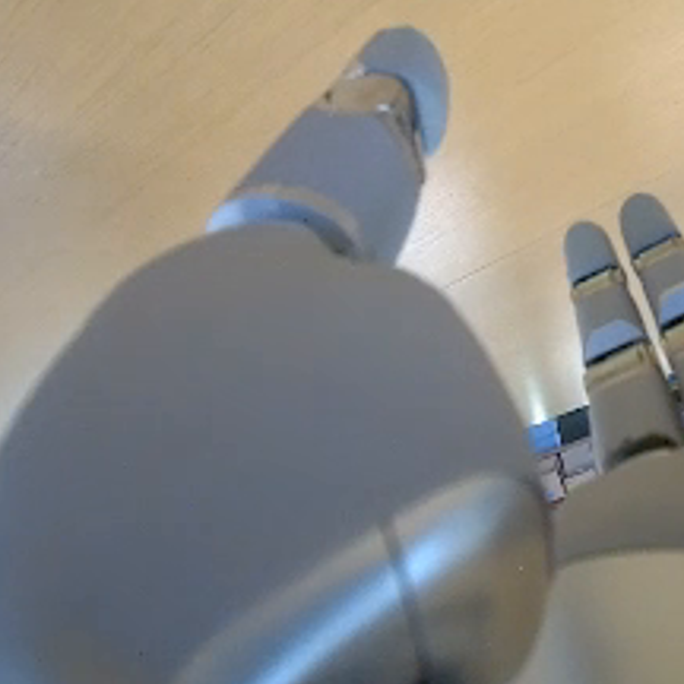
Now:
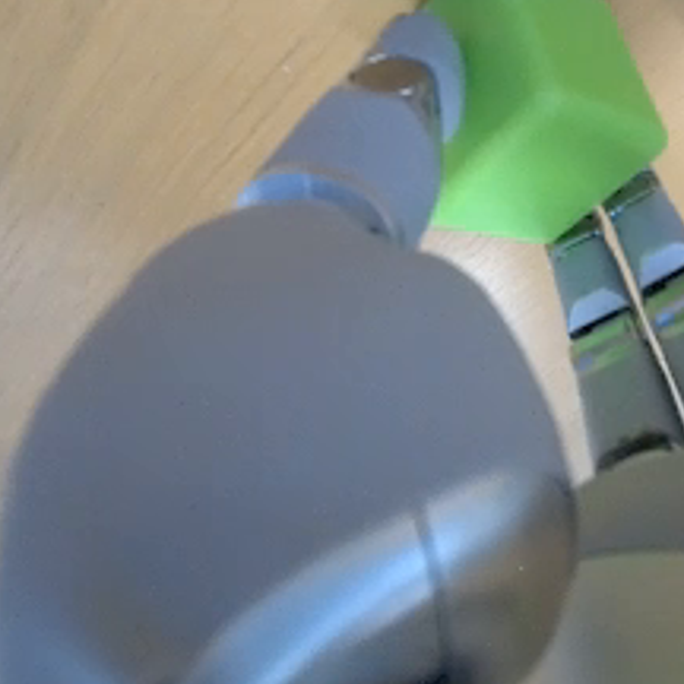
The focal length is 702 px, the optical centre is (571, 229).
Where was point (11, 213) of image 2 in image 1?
out of view
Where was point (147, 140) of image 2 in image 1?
out of view
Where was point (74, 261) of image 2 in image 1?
out of view
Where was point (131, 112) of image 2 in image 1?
out of view
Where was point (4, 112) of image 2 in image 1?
out of view
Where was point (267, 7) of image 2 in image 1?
out of view
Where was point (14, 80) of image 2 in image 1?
out of view
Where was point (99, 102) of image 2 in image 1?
out of view
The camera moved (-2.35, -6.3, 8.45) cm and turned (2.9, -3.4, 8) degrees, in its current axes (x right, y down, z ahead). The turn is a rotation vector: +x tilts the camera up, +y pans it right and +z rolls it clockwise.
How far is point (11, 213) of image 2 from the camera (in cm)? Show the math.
In image 1: out of view, so can't triangulate
Estimated depth ≈ 15.0 cm
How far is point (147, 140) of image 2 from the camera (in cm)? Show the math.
In image 1: out of view, so can't triangulate
Estimated depth ≈ 14.4 cm
